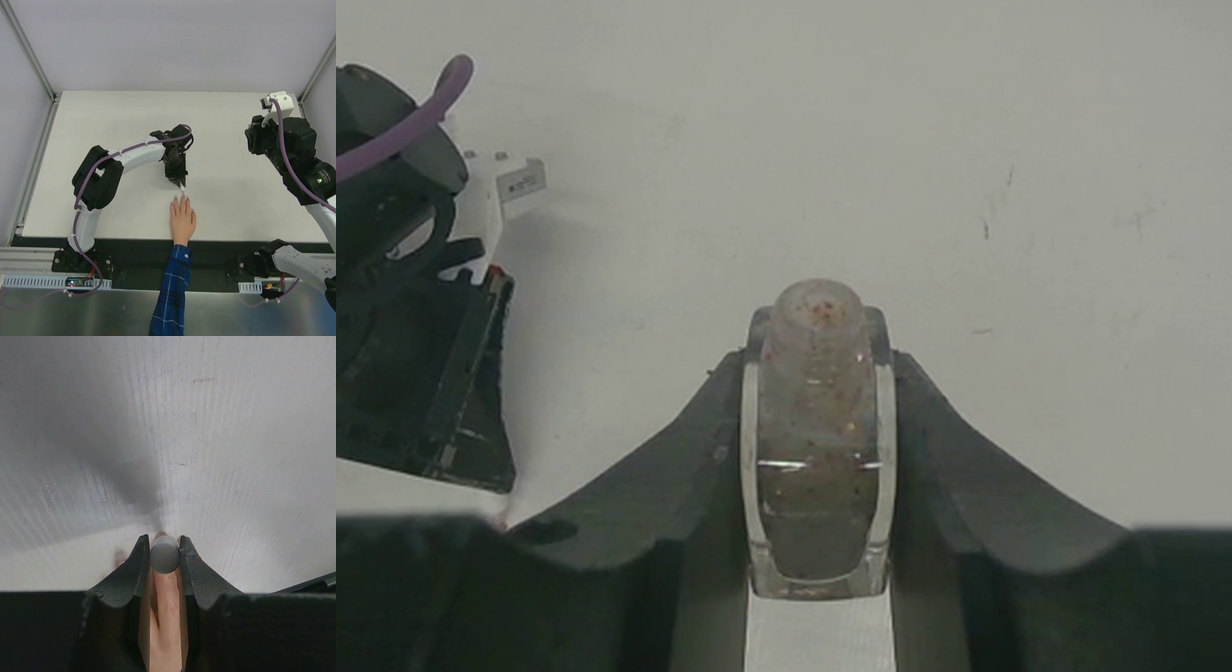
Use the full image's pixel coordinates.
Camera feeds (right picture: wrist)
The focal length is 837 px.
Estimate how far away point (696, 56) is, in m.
0.581
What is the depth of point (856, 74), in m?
0.579
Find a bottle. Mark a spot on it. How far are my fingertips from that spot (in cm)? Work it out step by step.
Where the fingertips would meet: pixel (821, 368), depth ≈ 14.9 cm
Bottle: pixel (820, 472), depth ≈ 10.9 cm
Ahead = object depth − fingertip depth = 10.9 − 14.9 = -4.0 cm
Right of the fingertips ≈ 0.0 cm
Down from the fingertips ≈ 0.9 cm
Total distance = √(ahead² + right² + down²) = √((-4.0)² + 0.0² + 0.9²) = 4.1 cm
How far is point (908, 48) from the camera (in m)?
0.588
